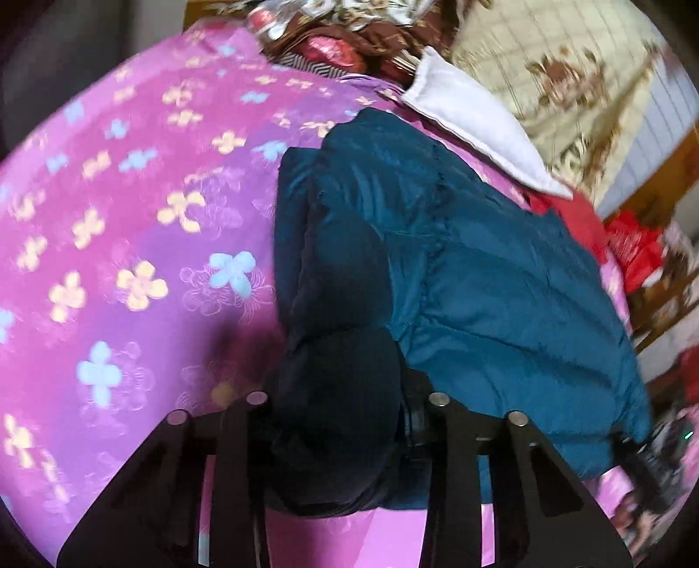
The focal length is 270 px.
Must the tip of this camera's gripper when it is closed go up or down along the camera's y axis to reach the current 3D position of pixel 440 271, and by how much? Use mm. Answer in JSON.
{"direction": "up", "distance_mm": 42}

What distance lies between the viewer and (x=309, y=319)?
0.326 feet

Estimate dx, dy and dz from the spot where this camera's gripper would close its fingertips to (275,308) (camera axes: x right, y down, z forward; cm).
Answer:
(-4.7, -1.9, 4.7)

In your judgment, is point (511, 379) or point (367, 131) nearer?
point (511, 379)

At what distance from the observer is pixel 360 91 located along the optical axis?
1.406 ft

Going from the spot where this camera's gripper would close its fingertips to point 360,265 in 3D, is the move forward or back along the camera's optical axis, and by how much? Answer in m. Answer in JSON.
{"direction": "back", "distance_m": 0.019}

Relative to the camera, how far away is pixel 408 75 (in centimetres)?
51.5

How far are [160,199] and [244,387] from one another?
6.84 inches

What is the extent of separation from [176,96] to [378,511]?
1.671 feet

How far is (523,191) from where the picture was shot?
461mm

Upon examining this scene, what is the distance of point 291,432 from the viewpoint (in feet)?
0.232

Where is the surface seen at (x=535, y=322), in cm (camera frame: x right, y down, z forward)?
(11.9, 2.3, 13.8)

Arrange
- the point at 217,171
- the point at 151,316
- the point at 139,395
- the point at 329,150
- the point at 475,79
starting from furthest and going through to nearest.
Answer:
the point at 475,79, the point at 217,171, the point at 329,150, the point at 151,316, the point at 139,395

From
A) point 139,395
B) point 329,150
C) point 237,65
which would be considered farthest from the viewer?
point 237,65

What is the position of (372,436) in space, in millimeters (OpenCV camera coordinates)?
(8, 43, 67)

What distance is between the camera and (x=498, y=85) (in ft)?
1.830

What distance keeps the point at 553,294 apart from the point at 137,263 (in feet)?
1.001

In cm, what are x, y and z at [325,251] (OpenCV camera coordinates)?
(-0.9, -1.5, 11.7)

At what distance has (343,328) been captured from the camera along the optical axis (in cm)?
9.6

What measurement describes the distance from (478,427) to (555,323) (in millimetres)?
126

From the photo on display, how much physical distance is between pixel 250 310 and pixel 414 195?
13.2 centimetres

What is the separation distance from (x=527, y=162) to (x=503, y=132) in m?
0.082

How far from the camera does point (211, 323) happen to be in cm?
15.7

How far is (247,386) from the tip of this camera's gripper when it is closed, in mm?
68

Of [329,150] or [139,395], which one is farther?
[329,150]

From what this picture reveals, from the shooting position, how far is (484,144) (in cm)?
42.7

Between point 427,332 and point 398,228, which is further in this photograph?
point 398,228
